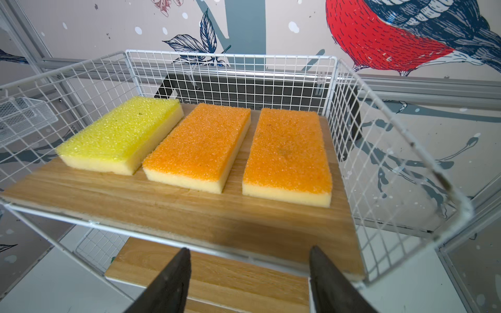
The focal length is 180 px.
> Which side border of the image, right or left, has less space between it and the yellow sponge located at [113, 144]?
A: right B: left
B
> After img = np.flipud(img), which side of the shelved orange sponge located at [287, 172] is the yellow sponge located at [113, 144] on, right or left?
A: left B: right
A
